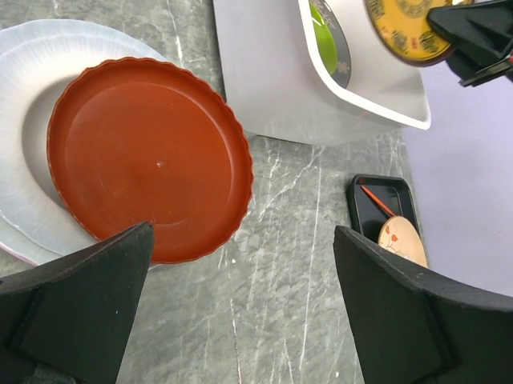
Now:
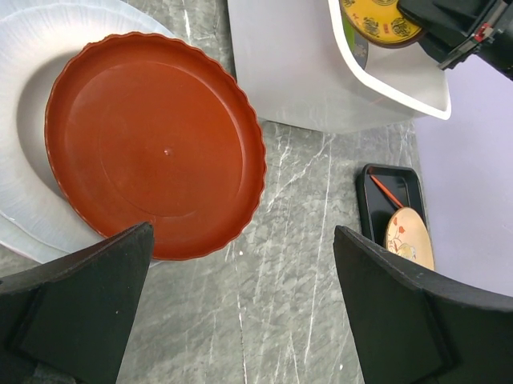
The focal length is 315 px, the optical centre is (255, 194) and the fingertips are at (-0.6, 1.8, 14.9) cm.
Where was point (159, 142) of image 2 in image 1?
[152, 156]
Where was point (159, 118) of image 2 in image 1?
[151, 134]
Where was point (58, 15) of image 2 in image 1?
[60, 44]
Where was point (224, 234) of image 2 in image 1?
[215, 240]
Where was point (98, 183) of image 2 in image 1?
[96, 193]
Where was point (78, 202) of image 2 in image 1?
[77, 210]
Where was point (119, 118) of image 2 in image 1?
[114, 134]
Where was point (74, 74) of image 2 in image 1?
[73, 95]
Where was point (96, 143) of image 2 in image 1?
[93, 157]
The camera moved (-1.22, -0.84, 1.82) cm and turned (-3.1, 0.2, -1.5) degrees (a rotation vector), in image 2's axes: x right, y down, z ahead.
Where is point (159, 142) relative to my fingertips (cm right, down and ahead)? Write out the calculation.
Match in image 1: (152, 156)
Lens distortion: small
Corrected for the turn = (152, 156) rotated by (3.1, -0.2, 1.5) degrees = (151, 136)
Parallax in x = 151 - 159 = -8 px, too small to triangulate
Estimated depth: about 25.0 cm
Right of the camera = (x - centre x) * depth / focal length = (159 - 255) * 25.0 / 315 = -7.6 cm
Down from the camera = (y - centre y) * depth / focal length = (142 - 194) * 25.0 / 315 = -4.1 cm
Offset = (right, down, depth) - fingertips = (-7.6, -4.1, 25.0) - (-0.6, 1.8, 14.9) = (-7.0, -5.9, 10.1) cm
Between the fingers? no
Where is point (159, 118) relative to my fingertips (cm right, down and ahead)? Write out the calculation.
Match in image 1: (151, 134)
Lens distortion: small
Corrected for the turn = (151, 134) rotated by (3.1, -0.2, 1.5) degrees = (150, 113)
Parallax in x = 150 - 159 = -9 px, too small to triangulate
Estimated depth: about 25.1 cm
Right of the camera = (x - centre x) * depth / focal length = (159 - 255) * 25.1 / 315 = -7.6 cm
Down from the camera = (y - centre y) * depth / focal length = (118 - 194) * 25.1 / 315 = -6.1 cm
Offset = (right, down, depth) - fingertips = (-7.6, -6.1, 25.1) - (-0.6, 1.8, 14.9) = (-7.0, -7.9, 10.2) cm
Between the fingers? no
